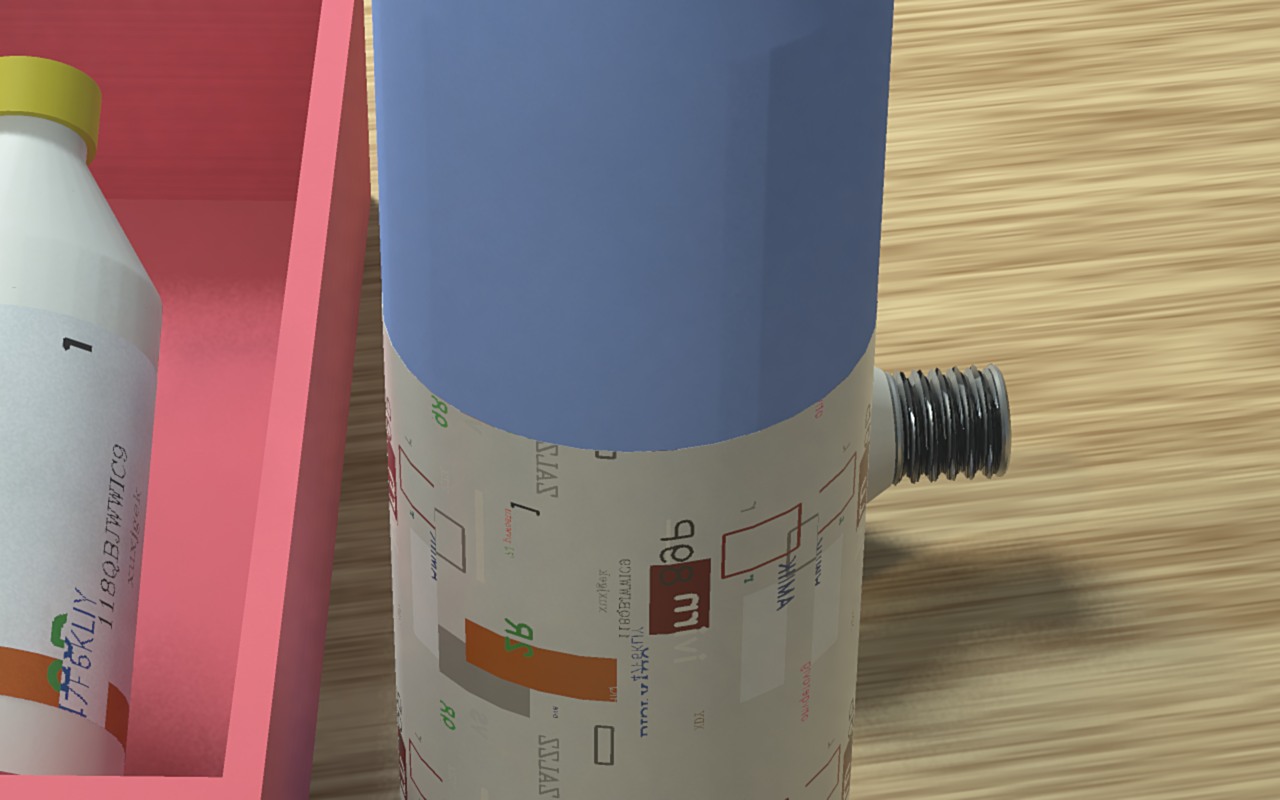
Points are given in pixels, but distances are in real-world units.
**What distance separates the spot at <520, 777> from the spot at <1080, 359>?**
Approx. 27 cm

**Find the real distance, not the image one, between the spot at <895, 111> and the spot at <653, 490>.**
Approx. 37 cm

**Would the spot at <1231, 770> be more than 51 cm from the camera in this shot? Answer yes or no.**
Yes

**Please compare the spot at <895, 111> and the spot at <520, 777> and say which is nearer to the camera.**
The spot at <520, 777>

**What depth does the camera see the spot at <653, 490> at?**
Approx. 69 cm

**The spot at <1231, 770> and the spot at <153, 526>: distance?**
Approx. 24 cm

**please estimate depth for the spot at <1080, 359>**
Approx. 96 cm

